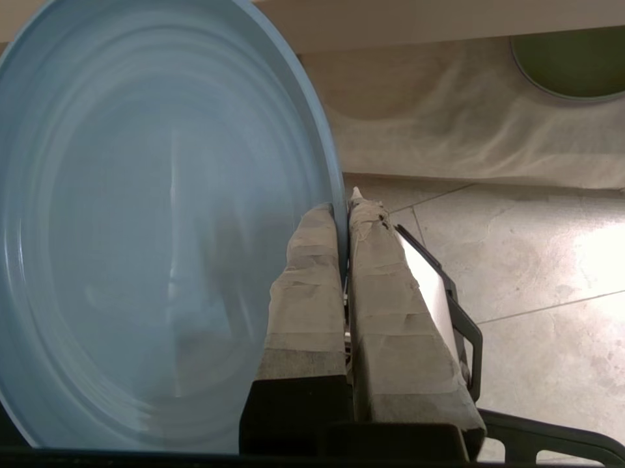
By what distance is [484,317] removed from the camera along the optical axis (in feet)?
3.332

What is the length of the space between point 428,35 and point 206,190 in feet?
0.628

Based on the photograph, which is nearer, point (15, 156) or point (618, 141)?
point (15, 156)

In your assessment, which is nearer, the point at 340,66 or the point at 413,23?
the point at 413,23

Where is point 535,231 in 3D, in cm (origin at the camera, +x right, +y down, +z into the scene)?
(51.9, -0.5, 97.8)

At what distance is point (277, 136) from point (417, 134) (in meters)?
0.527

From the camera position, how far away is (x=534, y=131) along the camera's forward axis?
22.57 inches

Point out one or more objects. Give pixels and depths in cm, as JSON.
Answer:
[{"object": "unlabelled plate", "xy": [137, 220], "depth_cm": 19.0}]

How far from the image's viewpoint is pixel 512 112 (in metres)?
0.570

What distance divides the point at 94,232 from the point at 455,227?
3.193ft

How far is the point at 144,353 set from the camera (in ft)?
0.625

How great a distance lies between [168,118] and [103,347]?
0.110m

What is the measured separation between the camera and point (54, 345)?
0.644 ft

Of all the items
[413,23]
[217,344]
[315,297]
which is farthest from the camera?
[413,23]

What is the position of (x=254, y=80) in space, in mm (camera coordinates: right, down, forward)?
(-22, -57, 157)

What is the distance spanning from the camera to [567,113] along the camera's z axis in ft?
1.777

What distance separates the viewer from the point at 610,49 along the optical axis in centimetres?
51.3

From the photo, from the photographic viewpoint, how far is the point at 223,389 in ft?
0.586
